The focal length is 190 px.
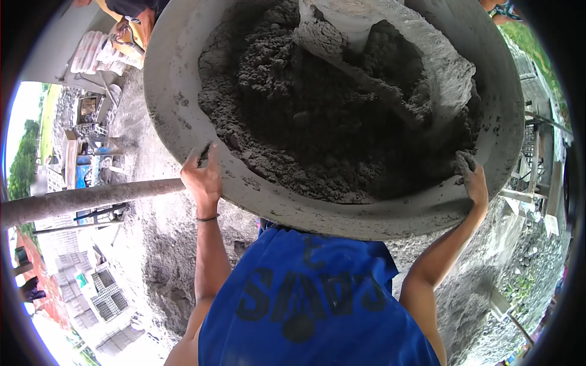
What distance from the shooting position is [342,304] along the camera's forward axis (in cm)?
18.0

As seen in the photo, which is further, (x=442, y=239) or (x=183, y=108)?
(x=183, y=108)

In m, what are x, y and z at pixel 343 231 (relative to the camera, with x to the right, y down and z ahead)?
(0.100, 0.078, 0.338)

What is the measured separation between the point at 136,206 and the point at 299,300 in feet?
8.252

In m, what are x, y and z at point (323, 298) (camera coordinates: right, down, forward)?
(0.038, 0.126, 0.190)

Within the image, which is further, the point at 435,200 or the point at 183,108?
the point at 183,108

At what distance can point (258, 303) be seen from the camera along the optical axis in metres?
0.178

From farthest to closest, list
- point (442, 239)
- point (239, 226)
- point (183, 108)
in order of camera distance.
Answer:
1. point (239, 226)
2. point (183, 108)
3. point (442, 239)

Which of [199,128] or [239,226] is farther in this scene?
[239,226]

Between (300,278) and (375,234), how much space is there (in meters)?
0.181

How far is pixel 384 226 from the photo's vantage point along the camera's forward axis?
0.353 meters

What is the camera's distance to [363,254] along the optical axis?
311mm

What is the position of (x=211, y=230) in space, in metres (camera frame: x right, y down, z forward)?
(-0.150, 0.078, 0.334)

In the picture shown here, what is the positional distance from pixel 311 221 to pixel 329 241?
78 millimetres

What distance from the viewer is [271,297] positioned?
0.188 meters

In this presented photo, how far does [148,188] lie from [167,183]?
0.071 m

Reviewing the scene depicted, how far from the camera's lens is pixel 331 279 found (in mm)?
220

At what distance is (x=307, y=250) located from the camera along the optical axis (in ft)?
0.855

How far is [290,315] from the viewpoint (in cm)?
16.8

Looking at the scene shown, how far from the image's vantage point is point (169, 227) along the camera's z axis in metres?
1.718

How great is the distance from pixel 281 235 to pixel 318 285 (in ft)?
0.418

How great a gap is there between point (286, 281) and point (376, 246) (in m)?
0.211

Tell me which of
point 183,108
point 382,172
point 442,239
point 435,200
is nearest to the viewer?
point 442,239
